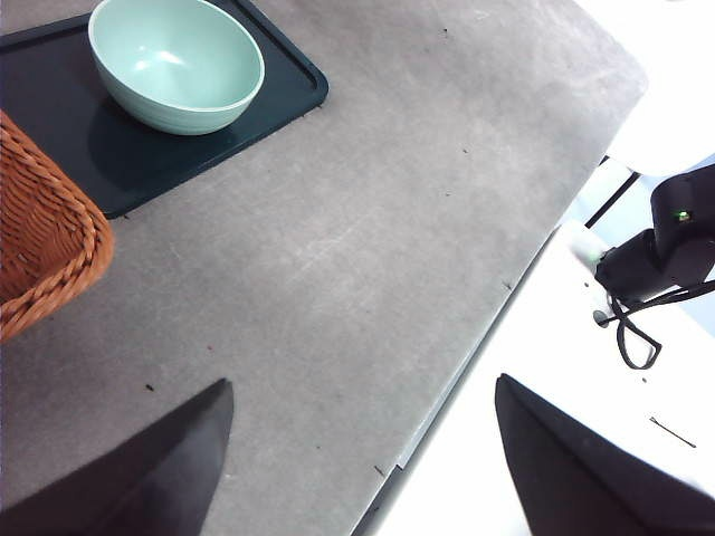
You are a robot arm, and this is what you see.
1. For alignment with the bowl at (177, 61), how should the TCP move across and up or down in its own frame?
6.3 inches left, 3.3 inches up.
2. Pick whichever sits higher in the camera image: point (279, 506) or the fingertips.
The fingertips.
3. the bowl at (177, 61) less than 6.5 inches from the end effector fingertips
No.
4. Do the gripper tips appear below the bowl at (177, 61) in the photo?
Yes.
